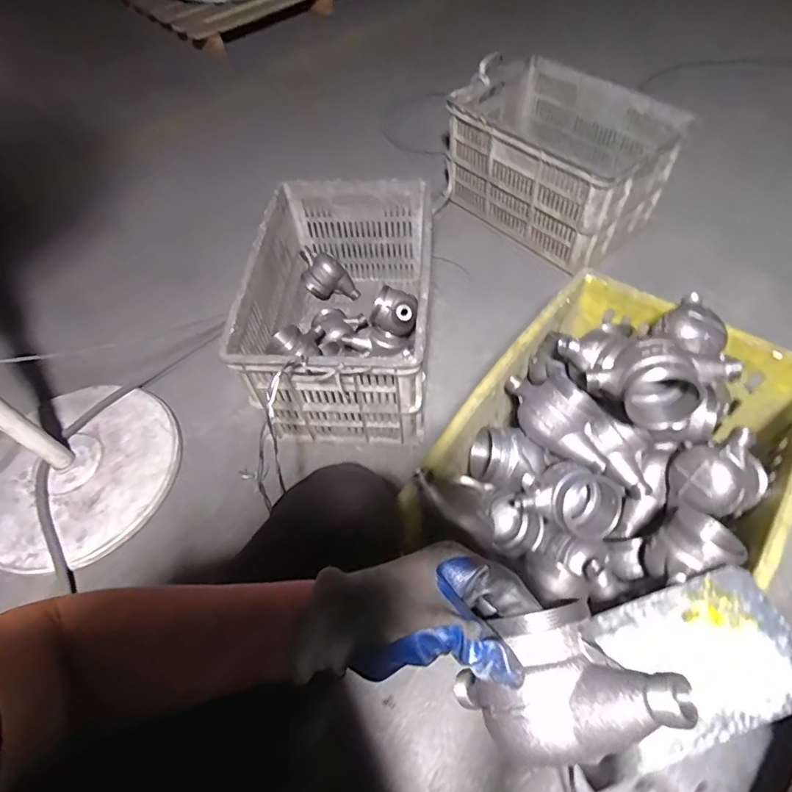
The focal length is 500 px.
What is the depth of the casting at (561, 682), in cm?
30.7
